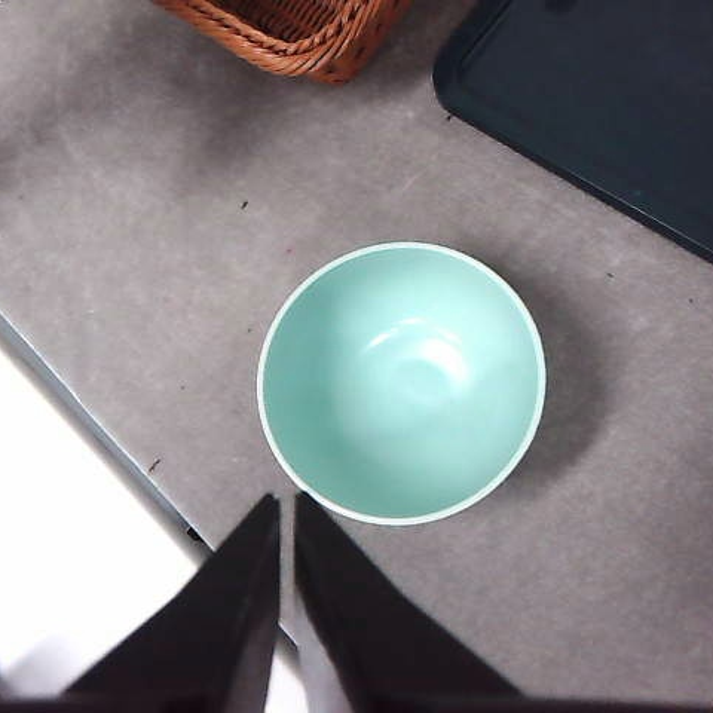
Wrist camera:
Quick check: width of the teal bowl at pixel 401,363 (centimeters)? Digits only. 11.9
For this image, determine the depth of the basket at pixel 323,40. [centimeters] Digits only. 32.1
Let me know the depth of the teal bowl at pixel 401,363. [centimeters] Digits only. 33.4
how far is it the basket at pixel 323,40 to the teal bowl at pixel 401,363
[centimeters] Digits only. 16.0
